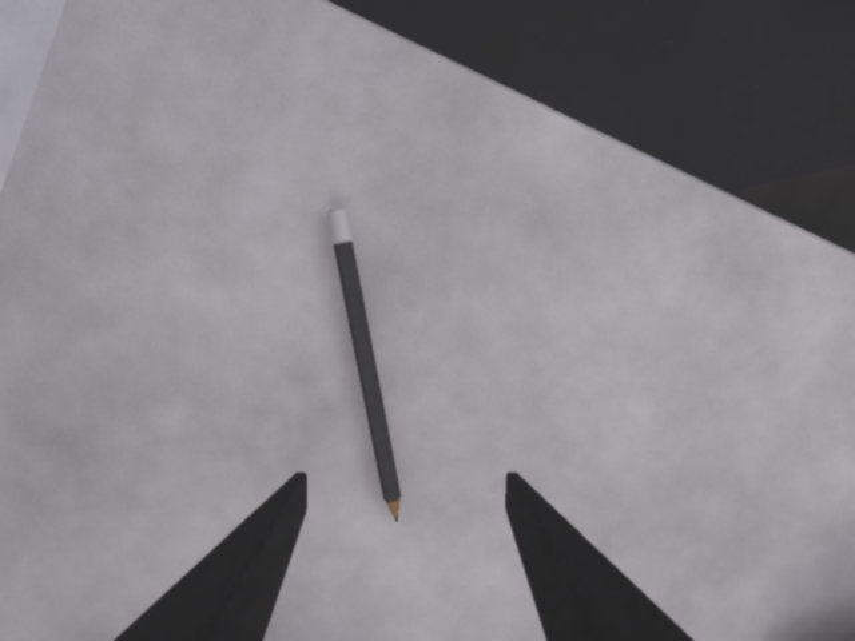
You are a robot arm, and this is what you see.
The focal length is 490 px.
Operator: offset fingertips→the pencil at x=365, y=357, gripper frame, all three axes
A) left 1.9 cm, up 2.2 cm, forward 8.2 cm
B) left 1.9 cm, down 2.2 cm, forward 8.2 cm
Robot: A)
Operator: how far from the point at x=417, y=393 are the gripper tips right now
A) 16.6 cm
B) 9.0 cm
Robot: B)
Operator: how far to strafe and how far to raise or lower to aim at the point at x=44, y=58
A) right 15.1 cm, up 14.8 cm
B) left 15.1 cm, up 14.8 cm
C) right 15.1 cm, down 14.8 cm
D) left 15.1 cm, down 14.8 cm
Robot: B)
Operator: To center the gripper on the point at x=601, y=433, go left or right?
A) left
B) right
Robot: B)
